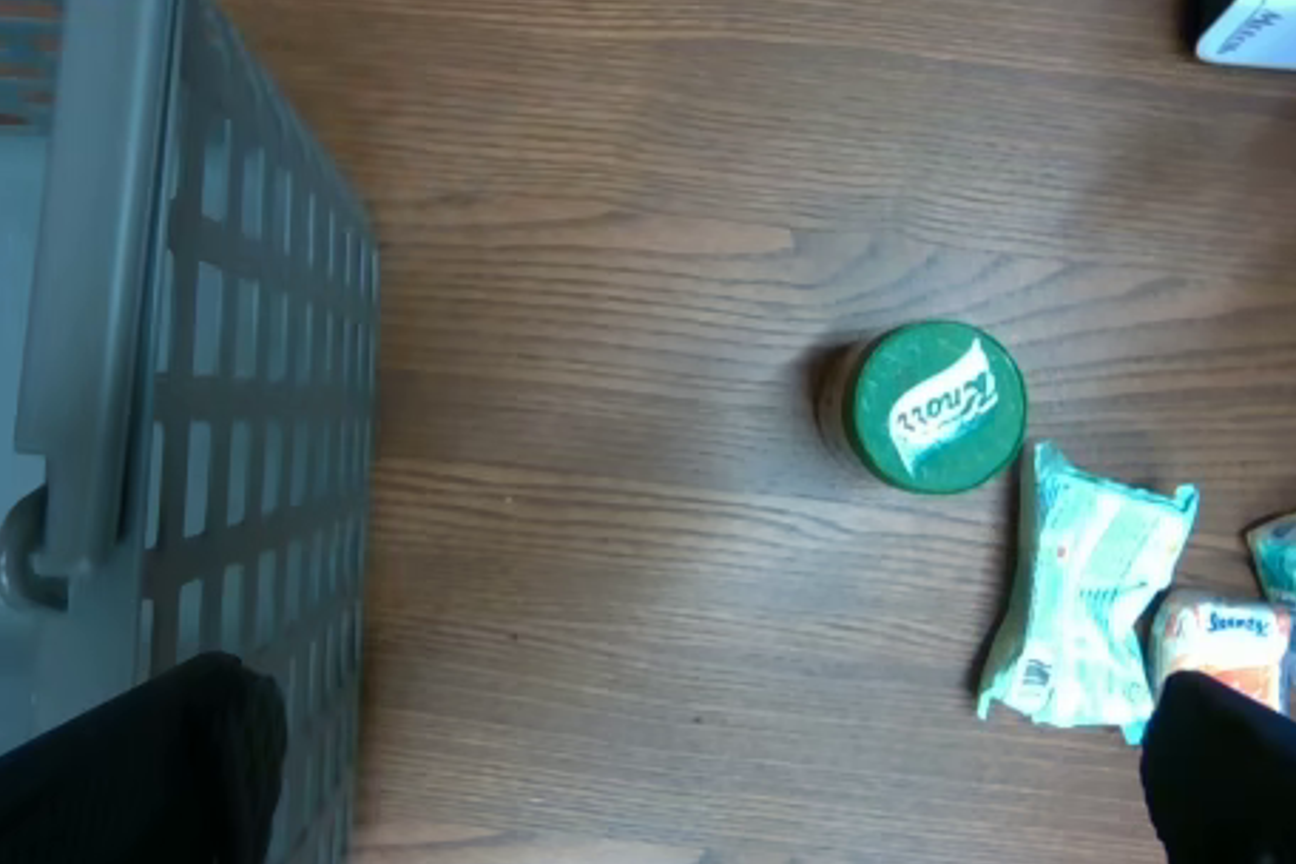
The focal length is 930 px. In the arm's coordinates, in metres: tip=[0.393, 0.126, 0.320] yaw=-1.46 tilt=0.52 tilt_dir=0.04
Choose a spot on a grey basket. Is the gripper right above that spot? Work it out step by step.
Grey basket: pixel (83, 251)
Where the gripper would land: (667, 502)
Offset right in the image ≈ -0.098 m
Offset up in the image ≈ 0.056 m
Image right, in the arm's axes = (cos(yaw), sin(yaw)) = (cos(-1.46), sin(-1.46)) = (0.111, -0.994)
Image up, in the arm's axes = (-sin(yaw), cos(yaw)) = (0.994, 0.111)
Move = offset right × image right + offset up × image up = -0.098 × (0.111, -0.994) + 0.056 × (0.994, 0.111) = (0.045, 0.104) m
Target = tip + move = (0.393, 0.126) + (0.045, 0.104) = (0.438, 0.230) m
Distance to move = √(0.045² + 0.104²) = 0.113 m
Lined up (within 0.02 m)? 0.113 ≥ 0.02, so no
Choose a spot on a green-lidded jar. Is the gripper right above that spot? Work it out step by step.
Green-lidded jar: pixel (922, 396)
Where the gripper would land: (667, 502)
Offset right in the image ≈ 0.091 m
Offset up in the image ≈ 0.045 m
Image right, in the arm's axes = (cos(yaw), sin(yaw)) = (cos(-1.46), sin(-1.46)) = (0.111, -0.994)
Image up, in the arm's axes = (-sin(yaw), cos(yaw)) = (0.994, 0.111)
Move = offset right × image right + offset up × image up = 0.091 × (0.111, -0.994) + 0.045 × (0.994, 0.111) = (0.055, -0.085) m
Target = tip + move = (0.393, 0.126) + (0.055, -0.085) = (0.448, 0.041) m
Distance to move = √(0.055² + (-0.085)²) = 0.101 m
Lined up (within 0.02 m)? 0.101 ≥ 0.02, so no
